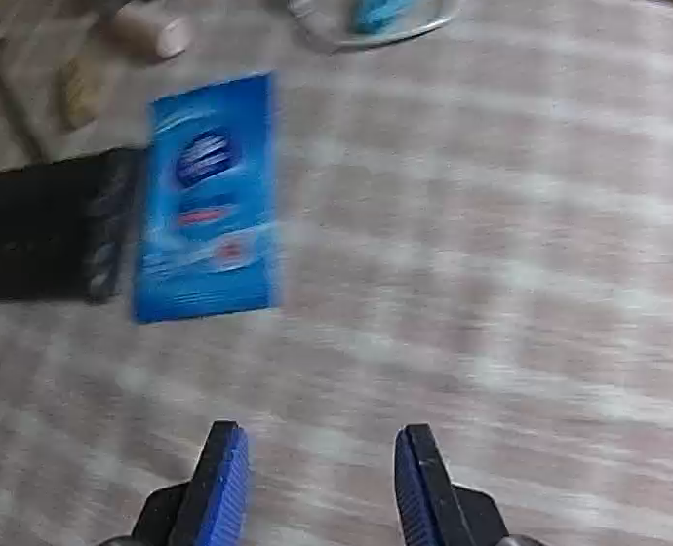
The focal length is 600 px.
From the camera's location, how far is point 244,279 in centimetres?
24.5

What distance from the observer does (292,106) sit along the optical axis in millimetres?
275

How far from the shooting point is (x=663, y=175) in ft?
0.728

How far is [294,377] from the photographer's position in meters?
0.225

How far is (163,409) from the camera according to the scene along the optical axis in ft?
0.762

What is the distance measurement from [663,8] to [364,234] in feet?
0.650

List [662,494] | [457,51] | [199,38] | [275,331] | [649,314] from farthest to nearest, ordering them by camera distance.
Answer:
1. [199,38]
2. [457,51]
3. [275,331]
4. [649,314]
5. [662,494]

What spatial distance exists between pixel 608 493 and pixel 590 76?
0.179 meters

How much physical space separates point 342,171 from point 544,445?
139 mm

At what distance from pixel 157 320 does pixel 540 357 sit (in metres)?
0.156

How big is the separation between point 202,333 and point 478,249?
116 millimetres

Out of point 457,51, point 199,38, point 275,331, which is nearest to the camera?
point 275,331

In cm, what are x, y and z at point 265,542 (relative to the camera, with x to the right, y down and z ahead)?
(-2.5, 9.9, 20.3)

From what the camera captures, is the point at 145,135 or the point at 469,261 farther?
the point at 145,135

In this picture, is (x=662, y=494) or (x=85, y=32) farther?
(x=85, y=32)

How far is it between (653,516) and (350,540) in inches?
4.26

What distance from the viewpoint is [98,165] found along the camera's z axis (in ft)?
0.925

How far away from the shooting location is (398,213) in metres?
0.242

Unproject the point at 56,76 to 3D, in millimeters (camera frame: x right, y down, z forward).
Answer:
(-174, -123, 332)

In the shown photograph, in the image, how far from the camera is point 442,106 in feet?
0.843

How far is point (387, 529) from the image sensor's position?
0.644 feet

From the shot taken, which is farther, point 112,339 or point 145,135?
point 145,135

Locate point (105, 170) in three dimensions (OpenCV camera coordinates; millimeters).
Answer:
(-114, -51, 280)
